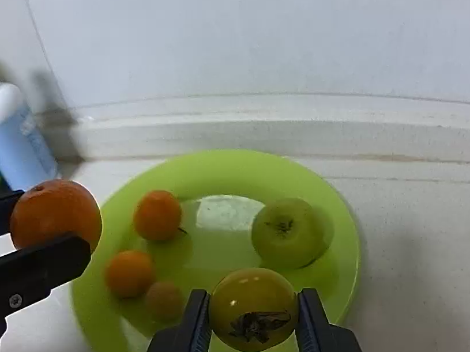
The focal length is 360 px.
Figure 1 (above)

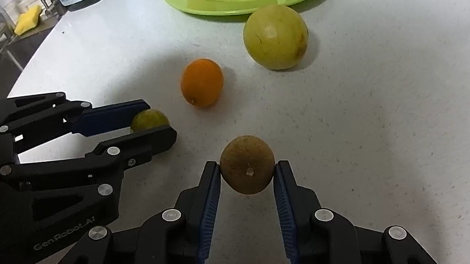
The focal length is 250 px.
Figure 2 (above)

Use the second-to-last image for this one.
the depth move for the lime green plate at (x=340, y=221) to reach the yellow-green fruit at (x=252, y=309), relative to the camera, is closer
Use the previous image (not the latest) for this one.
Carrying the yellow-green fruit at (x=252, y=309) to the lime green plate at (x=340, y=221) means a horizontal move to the right in the frame.
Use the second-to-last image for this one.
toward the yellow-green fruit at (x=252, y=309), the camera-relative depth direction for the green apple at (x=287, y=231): closer
